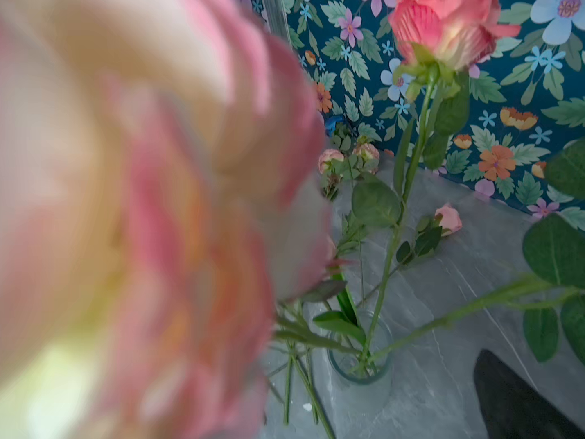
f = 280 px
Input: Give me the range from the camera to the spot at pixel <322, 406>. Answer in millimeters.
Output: 423 mm.
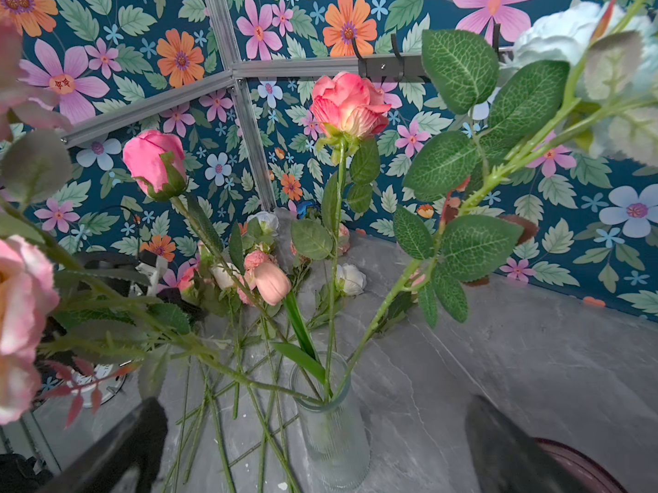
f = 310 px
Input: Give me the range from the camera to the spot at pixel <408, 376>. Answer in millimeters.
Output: 545 mm.
